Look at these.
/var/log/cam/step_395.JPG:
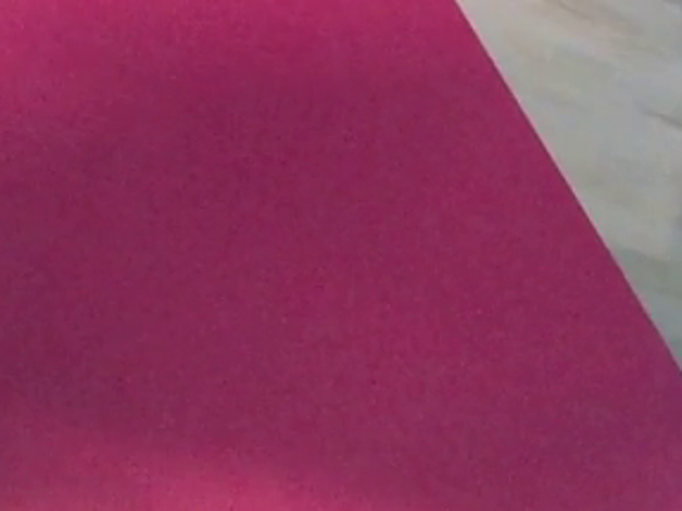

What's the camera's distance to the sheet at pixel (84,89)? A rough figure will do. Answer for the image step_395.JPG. About 94 millimeters from the camera.
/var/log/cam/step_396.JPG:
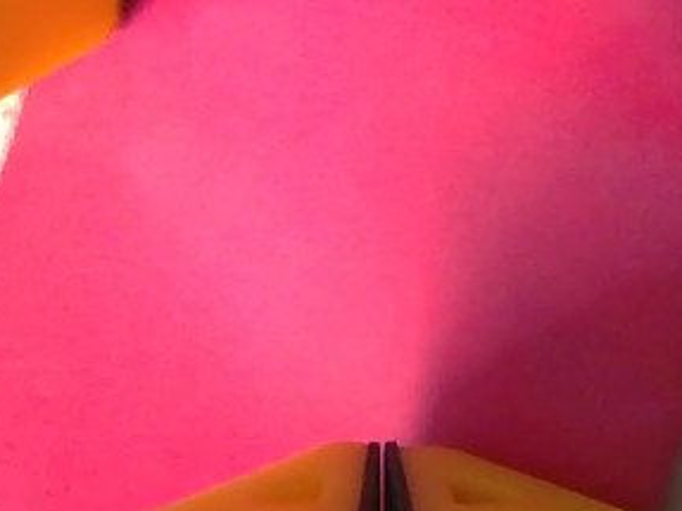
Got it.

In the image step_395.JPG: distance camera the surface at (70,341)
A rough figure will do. I'd say 99 millimeters.
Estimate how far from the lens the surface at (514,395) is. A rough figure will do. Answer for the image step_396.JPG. Estimated at 85 millimeters.
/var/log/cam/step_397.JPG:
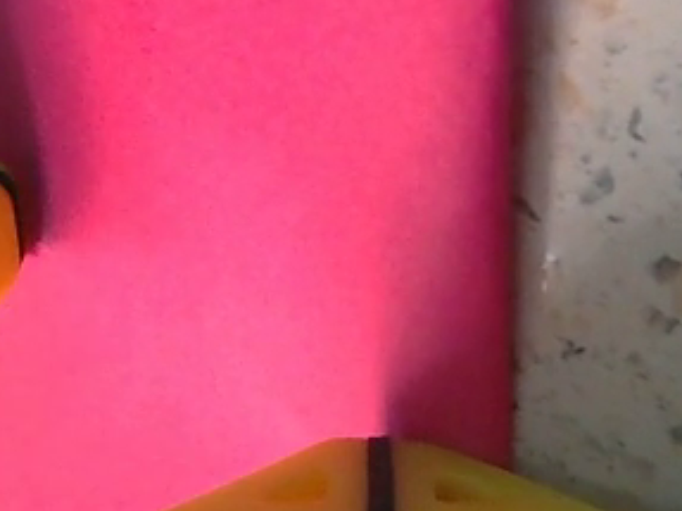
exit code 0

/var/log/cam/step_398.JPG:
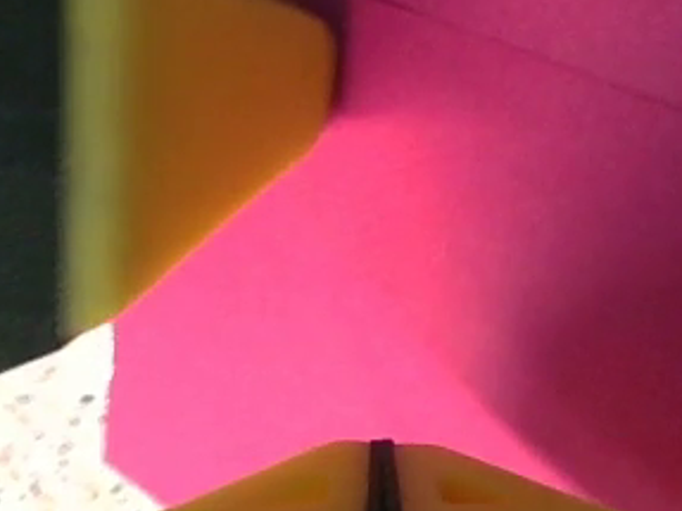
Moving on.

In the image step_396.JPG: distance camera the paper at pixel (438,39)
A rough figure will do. 79 millimeters, roughly.
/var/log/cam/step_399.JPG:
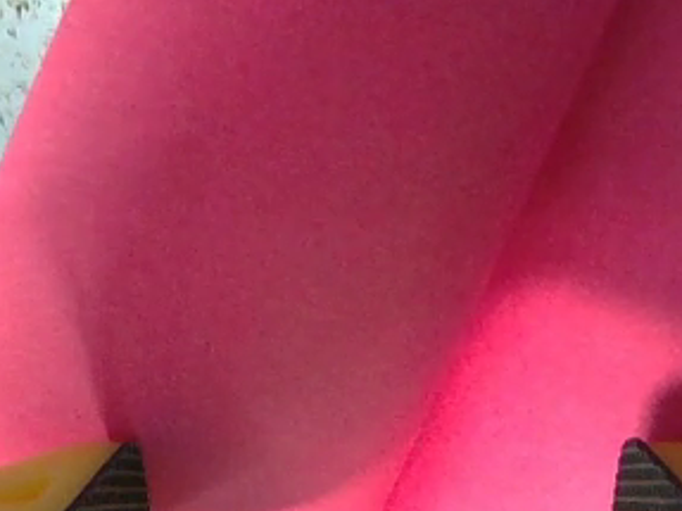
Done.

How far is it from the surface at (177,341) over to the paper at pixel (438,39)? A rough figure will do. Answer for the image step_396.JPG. About 56 millimeters apart.
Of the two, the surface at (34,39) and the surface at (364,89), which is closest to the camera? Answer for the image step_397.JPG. The closer one is the surface at (364,89).
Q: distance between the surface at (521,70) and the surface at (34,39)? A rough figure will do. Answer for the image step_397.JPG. Approximately 72 millimeters.
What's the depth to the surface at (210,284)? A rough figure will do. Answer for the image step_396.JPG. Roughly 109 millimeters from the viewpoint.
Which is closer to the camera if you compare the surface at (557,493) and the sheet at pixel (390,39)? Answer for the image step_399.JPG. The sheet at pixel (390,39) is closer to the camera.
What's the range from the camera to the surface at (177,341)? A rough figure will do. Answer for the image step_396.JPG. It's 117 millimeters away.
